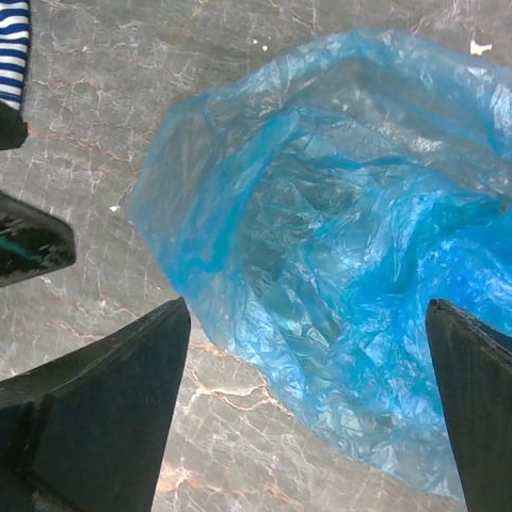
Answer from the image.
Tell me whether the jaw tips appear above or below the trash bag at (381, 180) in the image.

below

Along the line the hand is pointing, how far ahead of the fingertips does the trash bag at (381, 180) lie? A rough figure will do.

approx. 10 cm

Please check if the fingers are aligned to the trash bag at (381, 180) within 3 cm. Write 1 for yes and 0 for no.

0

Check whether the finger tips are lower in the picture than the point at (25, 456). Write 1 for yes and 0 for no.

0

